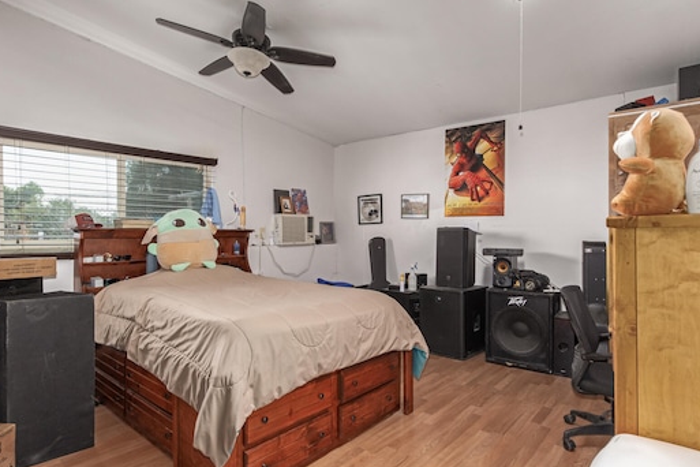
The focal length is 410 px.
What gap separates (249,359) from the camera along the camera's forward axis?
179 centimetres

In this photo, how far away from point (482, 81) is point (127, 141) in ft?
10.6

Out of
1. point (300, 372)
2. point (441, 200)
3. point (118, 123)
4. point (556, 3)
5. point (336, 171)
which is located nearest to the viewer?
point (300, 372)

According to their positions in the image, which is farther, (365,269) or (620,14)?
(365,269)

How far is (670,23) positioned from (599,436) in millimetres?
2539

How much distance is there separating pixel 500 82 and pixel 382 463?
3.11 meters

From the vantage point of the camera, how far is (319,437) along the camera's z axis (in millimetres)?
2219

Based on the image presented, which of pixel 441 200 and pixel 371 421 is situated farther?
pixel 441 200

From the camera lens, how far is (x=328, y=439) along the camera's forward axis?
2274 mm

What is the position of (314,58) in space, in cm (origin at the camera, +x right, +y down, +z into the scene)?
(-24, -119, 276)

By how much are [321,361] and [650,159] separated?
1625 millimetres

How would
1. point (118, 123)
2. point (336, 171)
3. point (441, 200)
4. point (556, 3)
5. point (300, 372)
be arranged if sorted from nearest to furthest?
point (300, 372), point (556, 3), point (118, 123), point (441, 200), point (336, 171)

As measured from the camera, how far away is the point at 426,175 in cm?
485

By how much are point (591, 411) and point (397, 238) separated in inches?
107

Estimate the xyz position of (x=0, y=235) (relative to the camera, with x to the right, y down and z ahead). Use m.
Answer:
(-2.66, 0.02, 3.00)

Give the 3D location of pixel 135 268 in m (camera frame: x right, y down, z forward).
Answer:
(-1.86, 0.30, 3.48)

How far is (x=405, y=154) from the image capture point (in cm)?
501

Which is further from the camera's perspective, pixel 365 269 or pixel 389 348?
pixel 365 269

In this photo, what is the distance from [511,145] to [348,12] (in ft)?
7.41

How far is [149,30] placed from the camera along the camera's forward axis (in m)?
3.38

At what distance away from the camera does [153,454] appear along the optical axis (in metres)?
2.24

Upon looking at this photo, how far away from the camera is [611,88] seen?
141 inches

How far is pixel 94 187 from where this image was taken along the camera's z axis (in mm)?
3471
